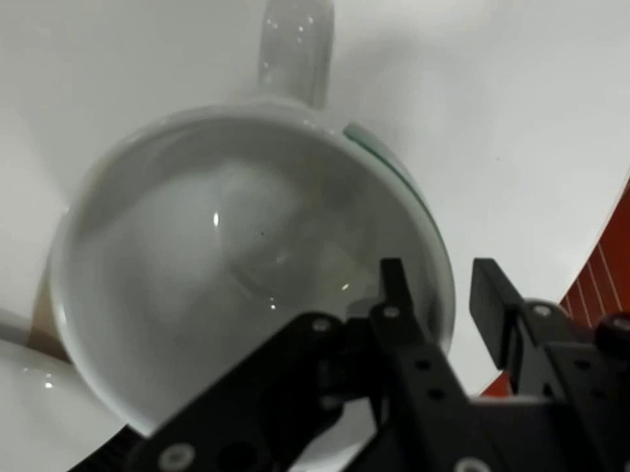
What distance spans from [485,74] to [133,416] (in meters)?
0.183

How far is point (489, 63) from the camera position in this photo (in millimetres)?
195

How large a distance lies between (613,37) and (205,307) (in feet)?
0.653

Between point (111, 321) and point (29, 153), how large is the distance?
0.370 ft

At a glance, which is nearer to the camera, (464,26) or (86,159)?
(464,26)

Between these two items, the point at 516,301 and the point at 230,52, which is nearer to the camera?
the point at 516,301

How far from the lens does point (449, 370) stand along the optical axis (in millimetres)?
94

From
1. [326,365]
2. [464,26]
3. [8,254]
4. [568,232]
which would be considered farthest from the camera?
[8,254]

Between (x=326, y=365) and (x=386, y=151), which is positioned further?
(x=386, y=151)

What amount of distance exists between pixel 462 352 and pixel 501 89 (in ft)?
0.419

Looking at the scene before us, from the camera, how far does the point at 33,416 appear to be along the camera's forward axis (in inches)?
9.65

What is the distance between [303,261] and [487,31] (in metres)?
0.125

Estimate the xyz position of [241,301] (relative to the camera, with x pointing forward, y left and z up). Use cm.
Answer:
(22.0, 3.3, -2.9)

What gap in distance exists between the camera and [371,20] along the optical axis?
0.195 m

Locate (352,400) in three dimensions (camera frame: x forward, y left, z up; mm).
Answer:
(123, -10, -42)

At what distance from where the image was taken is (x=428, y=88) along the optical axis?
20.1 centimetres

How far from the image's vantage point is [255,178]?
208mm

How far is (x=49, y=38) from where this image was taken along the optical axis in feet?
0.698

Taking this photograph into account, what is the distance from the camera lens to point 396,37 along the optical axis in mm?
196

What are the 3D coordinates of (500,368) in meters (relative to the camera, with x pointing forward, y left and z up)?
(0.139, -0.055, -0.039)

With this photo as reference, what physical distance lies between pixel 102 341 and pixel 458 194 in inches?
6.01

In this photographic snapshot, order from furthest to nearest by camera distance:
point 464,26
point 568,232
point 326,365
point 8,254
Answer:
point 8,254 → point 568,232 → point 464,26 → point 326,365

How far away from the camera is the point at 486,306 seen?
0.148 metres
